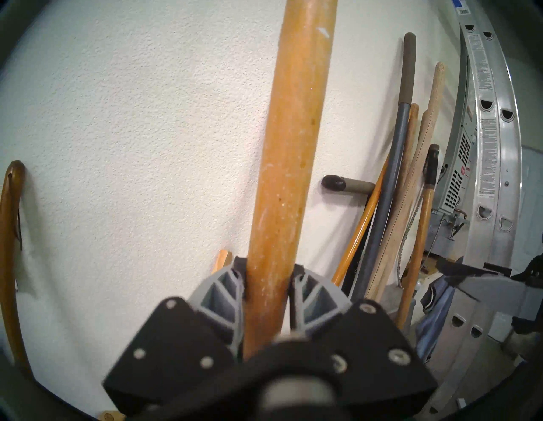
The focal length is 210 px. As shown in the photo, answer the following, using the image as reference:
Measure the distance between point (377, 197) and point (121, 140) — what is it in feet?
1.778

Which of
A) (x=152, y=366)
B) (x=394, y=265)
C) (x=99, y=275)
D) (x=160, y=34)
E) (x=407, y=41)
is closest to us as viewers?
(x=152, y=366)

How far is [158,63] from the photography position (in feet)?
0.833

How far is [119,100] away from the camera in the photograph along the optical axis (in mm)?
245

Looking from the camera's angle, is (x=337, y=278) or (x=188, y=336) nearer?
(x=188, y=336)

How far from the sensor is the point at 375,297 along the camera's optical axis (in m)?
0.535

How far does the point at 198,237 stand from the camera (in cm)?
36.9

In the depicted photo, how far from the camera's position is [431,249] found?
5.879 ft

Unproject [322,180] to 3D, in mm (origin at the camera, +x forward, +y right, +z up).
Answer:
(477, 122, 68)

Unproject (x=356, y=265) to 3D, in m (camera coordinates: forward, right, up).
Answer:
(0.602, 0.259, -0.167)

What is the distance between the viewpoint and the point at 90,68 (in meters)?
0.210

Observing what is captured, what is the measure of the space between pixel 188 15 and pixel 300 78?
0.320 m

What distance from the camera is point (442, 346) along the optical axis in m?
0.473

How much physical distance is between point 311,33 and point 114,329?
500 millimetres

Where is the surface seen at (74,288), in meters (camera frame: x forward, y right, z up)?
(0.277, -0.321, -0.131)

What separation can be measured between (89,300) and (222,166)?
1.076 feet

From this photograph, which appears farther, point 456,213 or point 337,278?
point 456,213

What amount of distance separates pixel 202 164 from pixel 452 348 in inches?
31.47

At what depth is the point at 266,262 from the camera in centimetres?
9.4

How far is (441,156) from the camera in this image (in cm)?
74.4

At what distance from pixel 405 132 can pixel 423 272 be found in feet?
4.234

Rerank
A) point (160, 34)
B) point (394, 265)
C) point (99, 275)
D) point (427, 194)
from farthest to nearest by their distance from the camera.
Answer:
point (394, 265) → point (427, 194) → point (99, 275) → point (160, 34)

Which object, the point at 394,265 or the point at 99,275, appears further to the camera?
the point at 394,265
